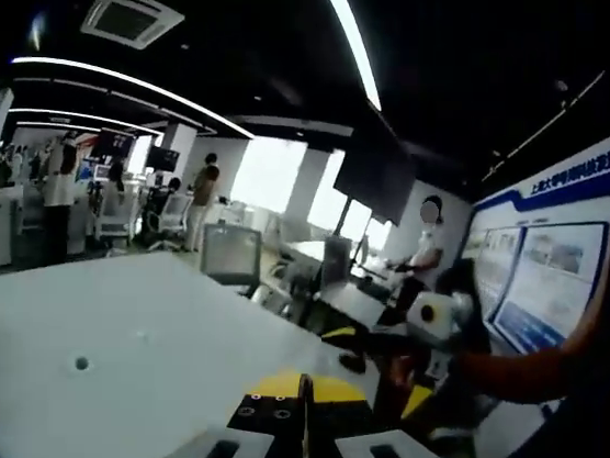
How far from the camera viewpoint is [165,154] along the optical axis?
2883 mm

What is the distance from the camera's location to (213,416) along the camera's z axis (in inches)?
12.50

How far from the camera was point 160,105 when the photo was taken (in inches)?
150.82

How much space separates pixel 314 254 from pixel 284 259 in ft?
1.067

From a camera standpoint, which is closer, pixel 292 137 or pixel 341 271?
pixel 341 271

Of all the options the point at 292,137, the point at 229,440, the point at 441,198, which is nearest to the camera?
the point at 229,440

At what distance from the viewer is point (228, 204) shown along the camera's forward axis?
4.179m

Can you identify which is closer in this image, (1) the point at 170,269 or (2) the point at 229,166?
(1) the point at 170,269

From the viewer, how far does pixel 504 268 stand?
5.519 ft

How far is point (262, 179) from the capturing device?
5.017m

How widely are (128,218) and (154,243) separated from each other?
0.813 metres

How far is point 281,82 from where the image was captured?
292.4 cm

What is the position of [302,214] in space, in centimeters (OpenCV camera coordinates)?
(-5.5, -28.7, 468.4)

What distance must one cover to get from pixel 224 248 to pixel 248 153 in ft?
14.196

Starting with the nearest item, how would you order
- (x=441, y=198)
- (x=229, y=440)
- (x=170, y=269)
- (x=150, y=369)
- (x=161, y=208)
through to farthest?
(x=229, y=440) < (x=150, y=369) < (x=170, y=269) < (x=161, y=208) < (x=441, y=198)

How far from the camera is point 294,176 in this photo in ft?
15.784

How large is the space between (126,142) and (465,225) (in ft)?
17.833

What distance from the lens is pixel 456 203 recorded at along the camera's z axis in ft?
11.685

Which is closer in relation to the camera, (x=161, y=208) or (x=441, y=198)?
(x=161, y=208)

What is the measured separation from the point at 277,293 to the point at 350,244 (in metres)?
0.608

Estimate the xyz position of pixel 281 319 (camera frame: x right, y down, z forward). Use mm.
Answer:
(-90, 338, 828)

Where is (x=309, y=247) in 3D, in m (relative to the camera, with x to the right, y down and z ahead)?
(0.055, 0.207, 2.564)

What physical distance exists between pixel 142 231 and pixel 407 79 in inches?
158.42
